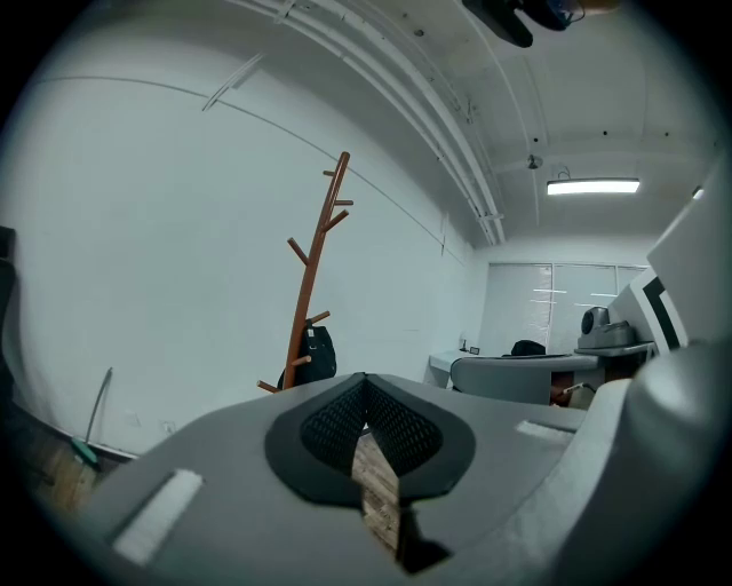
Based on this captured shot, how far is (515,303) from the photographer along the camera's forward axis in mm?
2239

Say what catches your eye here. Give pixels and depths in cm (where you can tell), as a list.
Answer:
- chair (520, 372)
- stand (307, 292): 45.4 cm
- bag (318, 354): 46.2 cm

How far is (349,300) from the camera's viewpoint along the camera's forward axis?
1126 mm

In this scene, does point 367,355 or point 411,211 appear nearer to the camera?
point 367,355

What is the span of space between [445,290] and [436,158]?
1.800 meters

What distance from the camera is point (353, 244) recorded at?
1.125 m

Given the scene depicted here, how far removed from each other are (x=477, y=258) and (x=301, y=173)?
3.080 m

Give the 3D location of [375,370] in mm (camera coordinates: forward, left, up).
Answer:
(1330, -87, -648)

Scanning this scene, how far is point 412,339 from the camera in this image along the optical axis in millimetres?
1638

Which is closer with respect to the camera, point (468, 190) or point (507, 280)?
point (468, 190)

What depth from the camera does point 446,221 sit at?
6.776 ft

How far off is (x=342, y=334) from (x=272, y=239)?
2.307 ft

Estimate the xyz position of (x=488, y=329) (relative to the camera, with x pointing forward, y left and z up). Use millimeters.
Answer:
(2436, -2022, -626)

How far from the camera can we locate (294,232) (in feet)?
2.836

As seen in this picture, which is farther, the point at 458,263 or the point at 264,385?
the point at 458,263

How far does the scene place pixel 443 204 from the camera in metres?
2.008

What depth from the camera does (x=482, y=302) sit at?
2.580 metres

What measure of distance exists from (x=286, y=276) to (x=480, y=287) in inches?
117.86
